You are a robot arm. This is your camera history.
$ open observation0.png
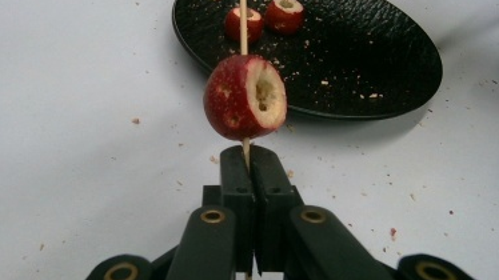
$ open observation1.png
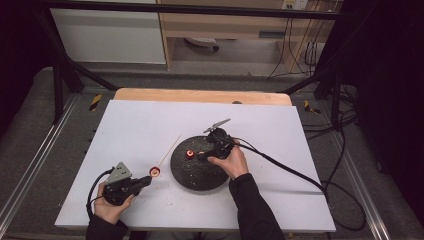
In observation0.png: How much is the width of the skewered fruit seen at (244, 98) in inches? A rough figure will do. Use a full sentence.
The skewered fruit seen at (244, 98) is roughly 1 inch across.

